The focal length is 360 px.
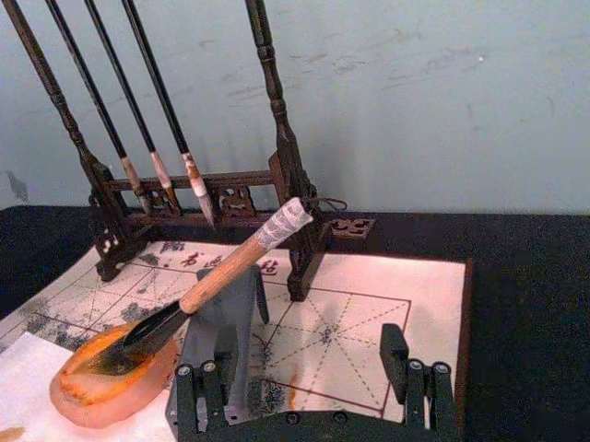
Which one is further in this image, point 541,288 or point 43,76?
point 43,76

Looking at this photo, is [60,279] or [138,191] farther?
[60,279]

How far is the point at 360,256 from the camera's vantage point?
363mm

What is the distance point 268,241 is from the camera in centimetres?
19.6

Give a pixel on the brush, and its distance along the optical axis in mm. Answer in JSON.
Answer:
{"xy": [230, 272], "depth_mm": 213}

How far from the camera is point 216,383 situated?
131 mm

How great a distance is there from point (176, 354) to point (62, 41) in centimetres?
46.0

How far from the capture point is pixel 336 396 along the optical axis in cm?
24.1

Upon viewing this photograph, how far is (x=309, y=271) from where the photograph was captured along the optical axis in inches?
13.40

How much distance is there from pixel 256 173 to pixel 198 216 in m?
0.09

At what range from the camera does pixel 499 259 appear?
31.7 centimetres

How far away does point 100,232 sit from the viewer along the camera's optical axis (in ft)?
1.41

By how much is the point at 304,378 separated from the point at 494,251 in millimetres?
205

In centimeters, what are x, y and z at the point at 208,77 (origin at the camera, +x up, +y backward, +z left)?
(17.3, -43.5, 10.1)

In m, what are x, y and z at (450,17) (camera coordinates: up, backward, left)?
(0.173, -0.304, -0.133)

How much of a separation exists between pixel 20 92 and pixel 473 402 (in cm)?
75.7

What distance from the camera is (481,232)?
354 millimetres

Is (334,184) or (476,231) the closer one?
(476,231)
